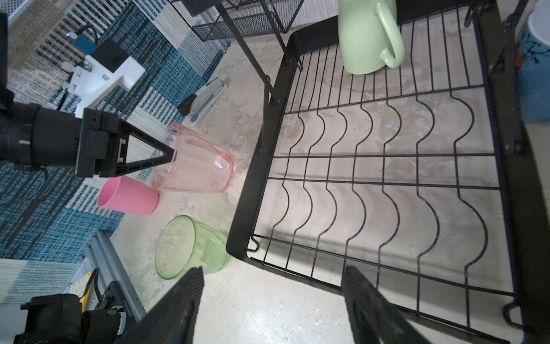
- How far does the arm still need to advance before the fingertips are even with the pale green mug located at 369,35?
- Close to 0.272 meters.
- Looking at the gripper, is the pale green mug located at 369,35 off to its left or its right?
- For the pale green mug located at 369,35, it's right.
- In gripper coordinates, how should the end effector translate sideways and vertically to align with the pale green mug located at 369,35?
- To line the gripper up with the pale green mug located at 369,35 in its own frame, it should move 0.140 meters right and 0.126 meters up.
